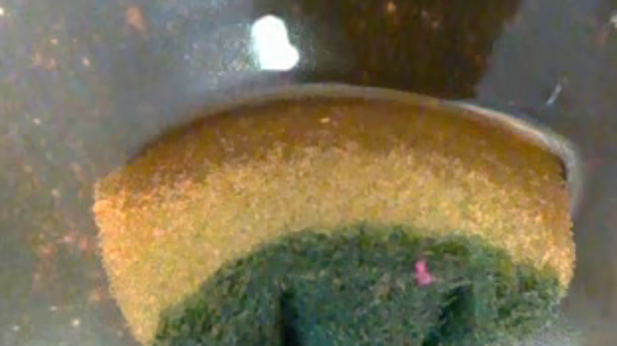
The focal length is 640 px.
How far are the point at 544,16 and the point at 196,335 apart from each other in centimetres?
5.4

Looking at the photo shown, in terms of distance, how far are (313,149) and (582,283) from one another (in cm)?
4.4

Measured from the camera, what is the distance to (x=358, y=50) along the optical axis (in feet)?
0.250

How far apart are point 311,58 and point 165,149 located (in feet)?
0.069

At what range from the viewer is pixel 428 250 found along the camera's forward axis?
0.225 feet

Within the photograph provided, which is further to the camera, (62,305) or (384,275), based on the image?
(62,305)

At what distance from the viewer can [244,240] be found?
0.070 metres

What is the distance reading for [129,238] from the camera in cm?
7.5

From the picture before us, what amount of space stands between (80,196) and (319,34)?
39 mm

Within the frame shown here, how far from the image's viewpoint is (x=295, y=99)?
0.258 ft

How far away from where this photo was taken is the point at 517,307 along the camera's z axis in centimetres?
7.2

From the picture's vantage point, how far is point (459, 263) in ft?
0.227

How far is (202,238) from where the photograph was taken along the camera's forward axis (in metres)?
0.071

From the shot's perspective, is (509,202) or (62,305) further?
(62,305)

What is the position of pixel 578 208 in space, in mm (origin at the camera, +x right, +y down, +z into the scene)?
(35, 5, 81)

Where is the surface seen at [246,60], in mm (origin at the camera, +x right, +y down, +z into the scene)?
(-7, -14, 78)

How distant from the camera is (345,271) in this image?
0.070 m

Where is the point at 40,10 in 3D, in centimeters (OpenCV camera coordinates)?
(-3.3, -2.0, 8.1)
